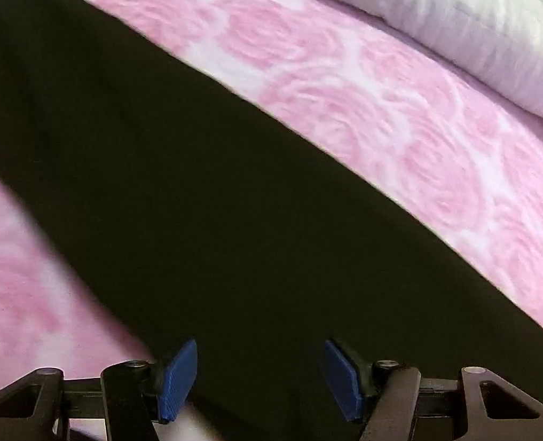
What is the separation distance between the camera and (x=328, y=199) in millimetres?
248

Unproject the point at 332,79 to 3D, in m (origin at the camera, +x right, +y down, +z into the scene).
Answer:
(0.057, -0.128, 0.345)

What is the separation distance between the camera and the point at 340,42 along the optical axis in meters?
0.38

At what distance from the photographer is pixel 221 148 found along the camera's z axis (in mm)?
243

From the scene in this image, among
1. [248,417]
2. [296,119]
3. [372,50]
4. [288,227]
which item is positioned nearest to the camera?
[248,417]

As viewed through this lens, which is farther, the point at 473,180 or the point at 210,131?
the point at 473,180

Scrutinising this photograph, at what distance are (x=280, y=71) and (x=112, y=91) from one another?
148 mm

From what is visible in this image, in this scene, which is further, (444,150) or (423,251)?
(444,150)

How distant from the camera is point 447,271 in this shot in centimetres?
25.1

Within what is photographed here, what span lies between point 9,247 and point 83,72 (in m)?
0.14

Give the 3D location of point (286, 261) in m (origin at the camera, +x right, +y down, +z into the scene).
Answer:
(0.008, 0.022, 0.216)

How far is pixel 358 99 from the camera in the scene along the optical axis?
34.0 centimetres

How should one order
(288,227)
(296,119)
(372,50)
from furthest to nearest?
(372,50) > (296,119) > (288,227)

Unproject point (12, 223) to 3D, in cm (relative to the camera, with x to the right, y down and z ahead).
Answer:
(-15.0, -0.1, 19.6)

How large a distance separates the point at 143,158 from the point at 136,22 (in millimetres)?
185

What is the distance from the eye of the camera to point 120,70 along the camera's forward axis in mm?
259

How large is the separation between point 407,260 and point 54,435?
22.7 centimetres

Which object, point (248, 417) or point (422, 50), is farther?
point (422, 50)

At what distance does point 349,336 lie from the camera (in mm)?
205

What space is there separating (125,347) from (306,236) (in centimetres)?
11.7

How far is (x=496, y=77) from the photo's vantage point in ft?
1.41

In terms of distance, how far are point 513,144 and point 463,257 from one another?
22.2 cm

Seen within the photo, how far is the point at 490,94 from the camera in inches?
17.49
